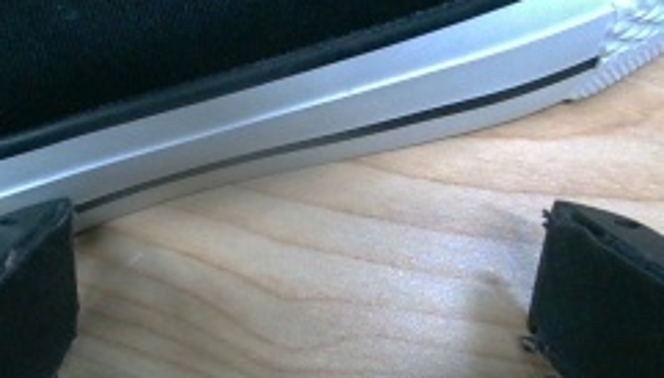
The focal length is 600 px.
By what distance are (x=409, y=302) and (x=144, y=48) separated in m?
0.06

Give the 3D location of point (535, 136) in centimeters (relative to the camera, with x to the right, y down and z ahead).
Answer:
(3.9, -1.0, 12.5)

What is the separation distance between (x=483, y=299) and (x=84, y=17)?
0.08m

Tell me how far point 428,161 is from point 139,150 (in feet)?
0.19

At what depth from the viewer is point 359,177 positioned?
0.12m

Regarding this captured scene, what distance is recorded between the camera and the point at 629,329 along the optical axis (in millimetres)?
75

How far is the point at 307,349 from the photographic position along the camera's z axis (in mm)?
99

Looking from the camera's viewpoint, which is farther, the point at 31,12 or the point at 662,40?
the point at 662,40

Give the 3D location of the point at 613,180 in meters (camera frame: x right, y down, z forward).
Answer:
(0.052, -0.001, 0.122)

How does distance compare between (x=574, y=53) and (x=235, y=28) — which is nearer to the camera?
(x=235, y=28)

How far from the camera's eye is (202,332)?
9.8 centimetres

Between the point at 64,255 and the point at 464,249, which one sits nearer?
the point at 64,255

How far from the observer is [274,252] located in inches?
4.18

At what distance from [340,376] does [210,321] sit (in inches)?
0.91

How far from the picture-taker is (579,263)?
8.3 centimetres

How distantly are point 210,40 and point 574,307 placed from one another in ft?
0.20

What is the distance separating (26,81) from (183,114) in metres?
0.02

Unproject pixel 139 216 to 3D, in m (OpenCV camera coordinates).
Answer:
(-0.036, 0.005, 0.107)

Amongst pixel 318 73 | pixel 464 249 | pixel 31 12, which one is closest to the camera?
pixel 31 12

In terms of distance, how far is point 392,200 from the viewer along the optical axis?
11.4cm

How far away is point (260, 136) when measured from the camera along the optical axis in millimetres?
97

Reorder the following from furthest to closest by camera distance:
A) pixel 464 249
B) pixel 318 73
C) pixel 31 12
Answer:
pixel 464 249, pixel 318 73, pixel 31 12

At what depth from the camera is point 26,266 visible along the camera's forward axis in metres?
0.07
